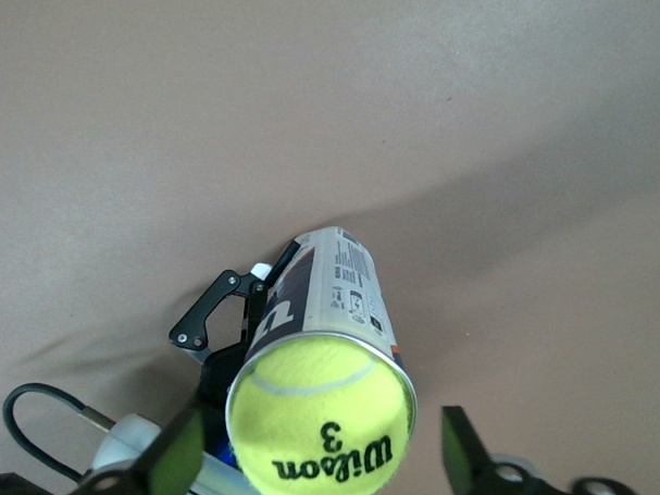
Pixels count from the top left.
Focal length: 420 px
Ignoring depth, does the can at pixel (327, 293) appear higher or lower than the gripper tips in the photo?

higher

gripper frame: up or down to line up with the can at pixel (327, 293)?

up

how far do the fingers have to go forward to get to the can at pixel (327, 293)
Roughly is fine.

~0.04 m

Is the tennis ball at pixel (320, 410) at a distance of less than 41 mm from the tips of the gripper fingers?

yep

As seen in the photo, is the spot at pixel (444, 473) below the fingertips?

yep

